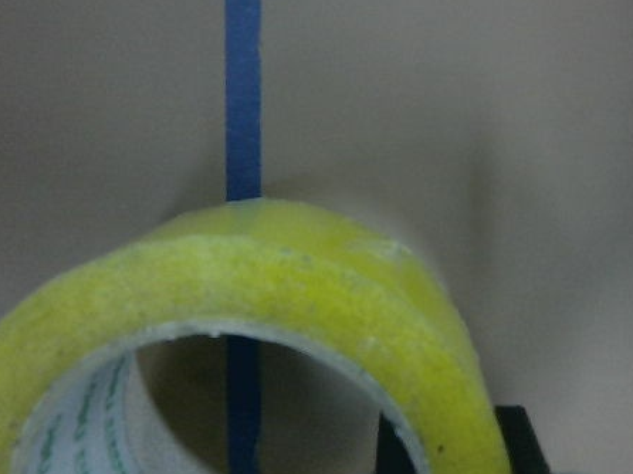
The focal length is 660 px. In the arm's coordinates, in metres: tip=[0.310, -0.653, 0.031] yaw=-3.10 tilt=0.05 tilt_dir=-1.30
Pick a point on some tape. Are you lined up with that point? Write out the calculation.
Tape: at (293, 274)
Where the gripper would land: (453, 447)
Gap right in the image ≈ -0.031 m
Gap up in the image ≈ 0.048 m
Image right, in the arm's axes = (cos(yaw), sin(yaw)) = (cos(-3.10), sin(-3.10)) = (-0.999, -0.042)
Image up, in the arm's axes = (-sin(yaw), cos(yaw)) = (0.042, -0.999)
Move = gap right * image right + gap up * image up = -0.031 * (-0.999, -0.042) + 0.048 * (0.042, -0.999) = (0.033, -0.047) m
New position = tip + move = (0.310, -0.653) + (0.033, -0.047) = (0.343, -0.700) m
Distance to move = sqrt(0.033^2 + (-0.047)^2) = 0.057 m
Lined up (within 0.02 m)? 0.057 >= 0.02, so no
